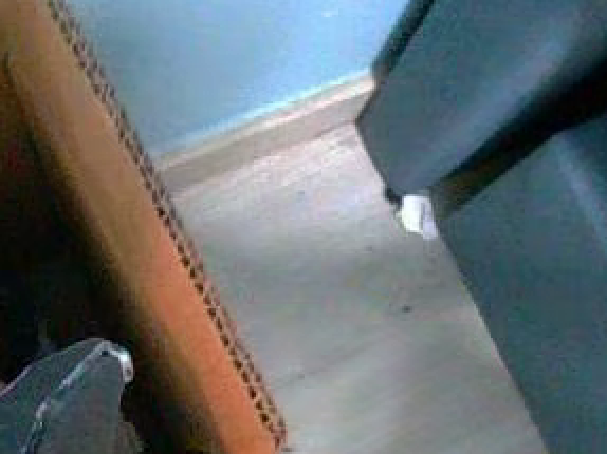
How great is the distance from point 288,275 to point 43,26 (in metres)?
0.441

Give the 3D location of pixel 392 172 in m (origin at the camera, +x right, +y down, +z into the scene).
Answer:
(0.075, -0.046, 0.720)

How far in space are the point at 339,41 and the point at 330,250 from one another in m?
0.190

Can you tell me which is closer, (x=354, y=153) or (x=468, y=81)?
(x=468, y=81)

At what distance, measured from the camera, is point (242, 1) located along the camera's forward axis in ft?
1.590

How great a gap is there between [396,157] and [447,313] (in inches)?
5.53

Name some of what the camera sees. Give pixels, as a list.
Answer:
- cardboard box (100, 248)

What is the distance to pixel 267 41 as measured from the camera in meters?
0.549

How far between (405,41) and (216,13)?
8.68 inches

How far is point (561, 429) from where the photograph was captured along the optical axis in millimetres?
657

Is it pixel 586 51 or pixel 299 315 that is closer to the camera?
pixel 586 51

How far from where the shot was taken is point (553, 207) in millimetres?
569

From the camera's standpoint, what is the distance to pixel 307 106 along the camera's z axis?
689 millimetres

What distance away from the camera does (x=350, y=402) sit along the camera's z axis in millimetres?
681

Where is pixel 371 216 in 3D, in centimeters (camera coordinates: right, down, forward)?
(5.9, -0.9, 73.9)

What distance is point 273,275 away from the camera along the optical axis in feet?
2.313

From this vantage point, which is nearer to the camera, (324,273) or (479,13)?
(479,13)

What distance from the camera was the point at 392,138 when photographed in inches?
27.45
